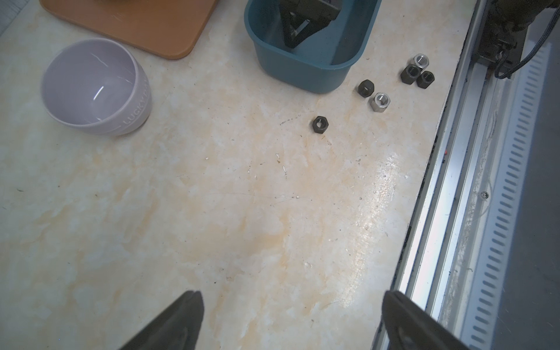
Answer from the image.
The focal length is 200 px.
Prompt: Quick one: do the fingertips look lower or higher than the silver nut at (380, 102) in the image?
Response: In the image, the fingertips appear lower than the silver nut at (380, 102).

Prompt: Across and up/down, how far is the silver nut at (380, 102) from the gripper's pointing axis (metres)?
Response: The gripper should go 0.145 m to the right and 0.058 m up.

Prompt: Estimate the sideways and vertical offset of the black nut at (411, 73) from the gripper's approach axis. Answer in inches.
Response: The sideways and vertical offset from the gripper's axis to the black nut at (411, 73) is 7.8 in to the right and 3.8 in up.

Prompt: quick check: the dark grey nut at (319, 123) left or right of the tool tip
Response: For the dark grey nut at (319, 123), it's right.

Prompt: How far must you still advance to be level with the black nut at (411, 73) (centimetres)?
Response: Roughly 29.1 cm ahead of the tips.

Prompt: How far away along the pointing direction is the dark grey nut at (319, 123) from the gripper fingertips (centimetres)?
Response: The dark grey nut at (319, 123): 24.1 cm.

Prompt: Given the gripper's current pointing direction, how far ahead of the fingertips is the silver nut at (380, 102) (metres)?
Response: Estimated 0.262 m.

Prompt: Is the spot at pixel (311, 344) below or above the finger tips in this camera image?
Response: The spot at pixel (311, 344) appears below the finger tips in the camera image.

